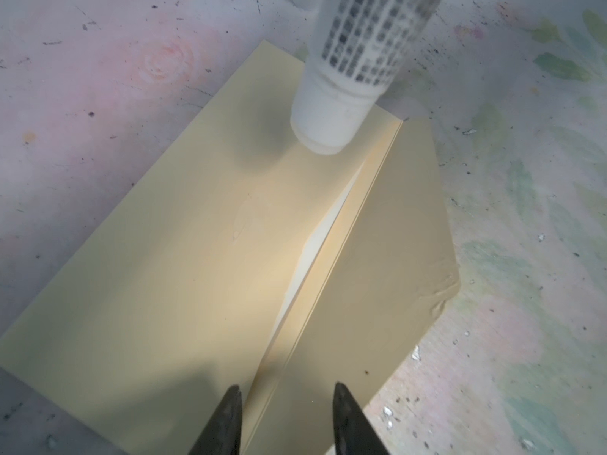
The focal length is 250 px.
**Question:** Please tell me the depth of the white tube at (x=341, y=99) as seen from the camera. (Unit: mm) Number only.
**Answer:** 73

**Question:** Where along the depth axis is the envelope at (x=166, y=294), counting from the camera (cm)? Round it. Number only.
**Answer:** 12

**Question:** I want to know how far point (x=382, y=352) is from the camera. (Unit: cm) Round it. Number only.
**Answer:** 13

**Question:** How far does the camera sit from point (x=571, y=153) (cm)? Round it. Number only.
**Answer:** 21

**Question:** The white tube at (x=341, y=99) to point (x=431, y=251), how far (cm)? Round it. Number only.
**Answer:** 11

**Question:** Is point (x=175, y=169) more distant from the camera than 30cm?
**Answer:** No

